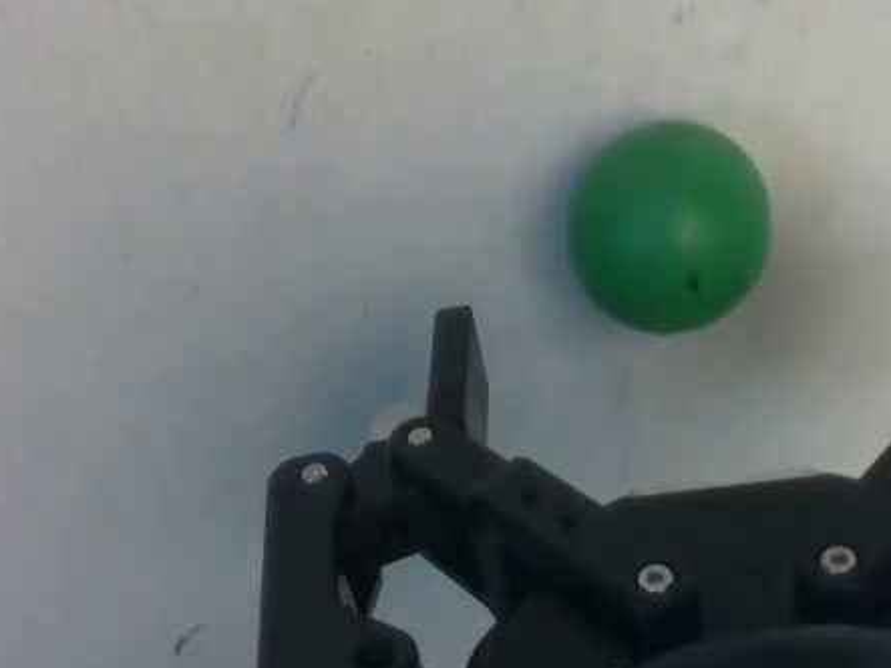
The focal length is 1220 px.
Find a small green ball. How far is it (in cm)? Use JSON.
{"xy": [668, 216], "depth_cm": 24.1}
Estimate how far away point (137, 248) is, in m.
0.283
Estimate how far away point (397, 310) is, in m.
0.297
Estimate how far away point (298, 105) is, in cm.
26.3
